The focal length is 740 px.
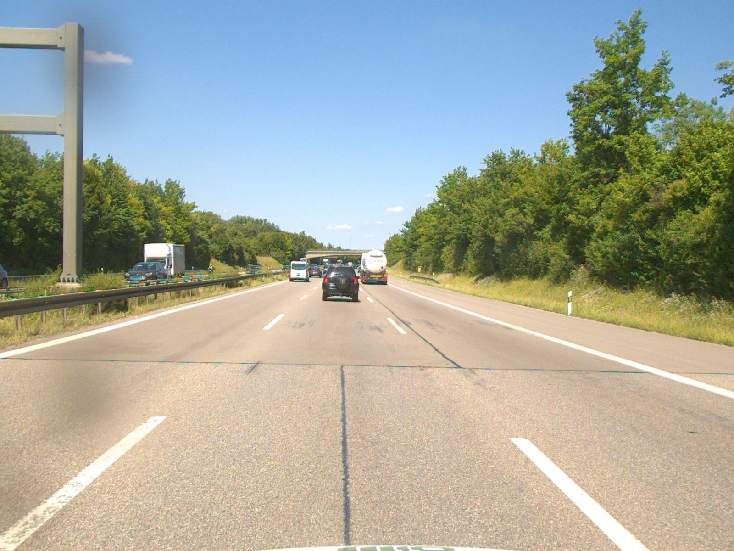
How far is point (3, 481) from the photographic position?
5.10 metres

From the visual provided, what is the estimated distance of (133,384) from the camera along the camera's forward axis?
30.3ft

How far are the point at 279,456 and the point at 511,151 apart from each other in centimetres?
6714

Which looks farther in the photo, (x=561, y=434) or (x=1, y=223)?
(x=1, y=223)

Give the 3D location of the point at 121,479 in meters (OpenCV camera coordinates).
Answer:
(-1.70, 1.35, 5.13)

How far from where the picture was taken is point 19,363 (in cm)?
1075

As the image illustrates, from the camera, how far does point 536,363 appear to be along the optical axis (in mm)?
12304

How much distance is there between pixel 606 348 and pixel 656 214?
21.2 m

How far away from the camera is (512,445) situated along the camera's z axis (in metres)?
6.45

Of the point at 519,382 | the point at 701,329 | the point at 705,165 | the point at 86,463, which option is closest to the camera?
the point at 86,463

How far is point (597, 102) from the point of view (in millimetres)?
42391

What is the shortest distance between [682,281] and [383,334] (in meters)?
18.5

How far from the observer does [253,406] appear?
7.97 meters

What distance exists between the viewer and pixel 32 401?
319 inches

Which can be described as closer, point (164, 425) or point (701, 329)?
point (164, 425)

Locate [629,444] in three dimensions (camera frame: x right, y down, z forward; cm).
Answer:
(235, 145, 668)

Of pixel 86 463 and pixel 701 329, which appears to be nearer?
pixel 86 463

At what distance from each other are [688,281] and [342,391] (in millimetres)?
25246

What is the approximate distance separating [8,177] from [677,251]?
186 feet

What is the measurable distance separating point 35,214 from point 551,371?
6247 cm

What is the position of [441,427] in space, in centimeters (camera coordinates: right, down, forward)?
(71, 139, 714)

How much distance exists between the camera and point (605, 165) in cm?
4643

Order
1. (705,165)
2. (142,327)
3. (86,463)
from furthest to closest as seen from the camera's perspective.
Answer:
(705,165)
(142,327)
(86,463)
